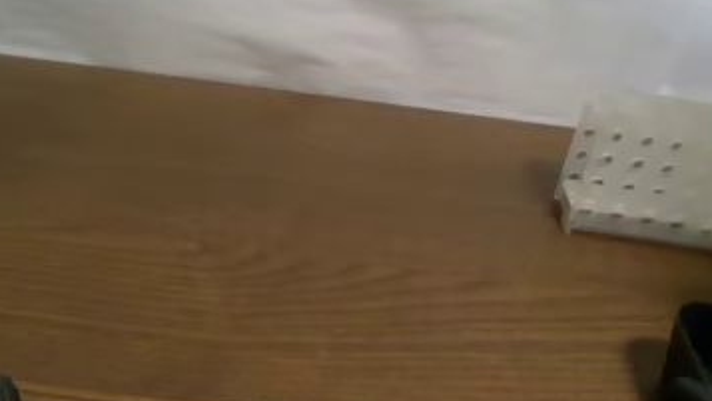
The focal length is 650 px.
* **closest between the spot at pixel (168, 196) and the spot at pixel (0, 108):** The spot at pixel (168, 196)
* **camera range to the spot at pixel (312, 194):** 484 mm
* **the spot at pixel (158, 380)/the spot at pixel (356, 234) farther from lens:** The spot at pixel (356, 234)
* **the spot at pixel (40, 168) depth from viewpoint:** 466 mm
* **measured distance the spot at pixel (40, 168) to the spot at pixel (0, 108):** 114 mm
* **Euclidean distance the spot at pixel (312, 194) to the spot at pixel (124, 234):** 139 mm
